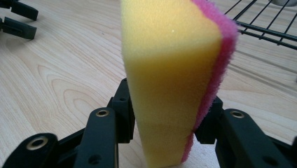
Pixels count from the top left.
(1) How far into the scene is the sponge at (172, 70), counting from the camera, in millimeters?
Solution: That's 42 mm.
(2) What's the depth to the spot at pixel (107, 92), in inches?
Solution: About 6.8 in from the camera.
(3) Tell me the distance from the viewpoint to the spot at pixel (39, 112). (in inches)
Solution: 6.4 in, roughly.
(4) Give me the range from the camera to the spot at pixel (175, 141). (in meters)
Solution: Its depth is about 0.072 m.
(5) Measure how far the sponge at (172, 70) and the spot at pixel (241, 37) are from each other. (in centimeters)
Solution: They're about 22.9 cm apart.
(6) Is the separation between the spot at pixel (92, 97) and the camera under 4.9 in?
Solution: no
